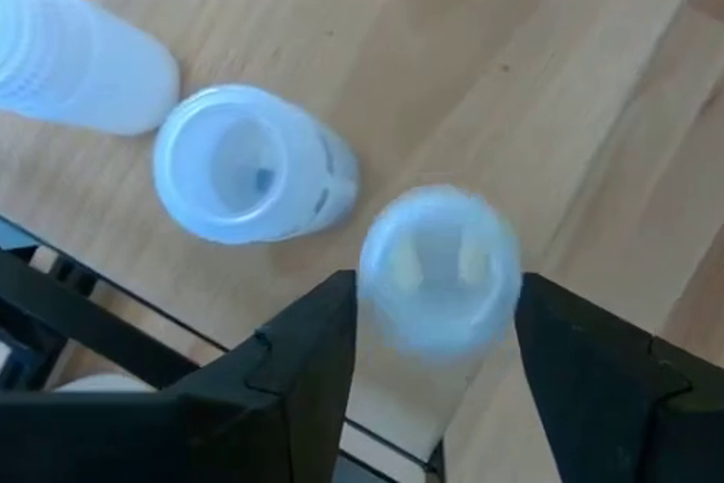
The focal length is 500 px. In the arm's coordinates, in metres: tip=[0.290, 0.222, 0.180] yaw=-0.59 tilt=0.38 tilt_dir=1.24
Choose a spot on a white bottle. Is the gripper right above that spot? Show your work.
White bottle: pixel (14, 48)
Spot straight below the gripper: (446, 296)
Gap right in the picture ≈ -0.090 m
Gap up in the picture ≈ 0.054 m
Picture right, in the arm's axes = (cos(yaw), sin(yaw)) = (cos(-0.59), sin(-0.59)) = (0.831, -0.556)
Picture up, in the arm's axes = (-sin(yaw), cos(yaw)) = (0.556, 0.831)
Move = gap right × picture right + gap up × picture up = -0.090 × (0.831, -0.556) + 0.054 × (0.556, 0.831) = (-0.045, 0.095) m
Goal = tip + move = (0.290, 0.222) + (-0.045, 0.095) = (0.245, 0.317) m
Length of the move = √((-0.045)² + 0.095²) = 0.105 m
Lined up (within 0.02 m)? 0.105 ≥ 0.02, so no
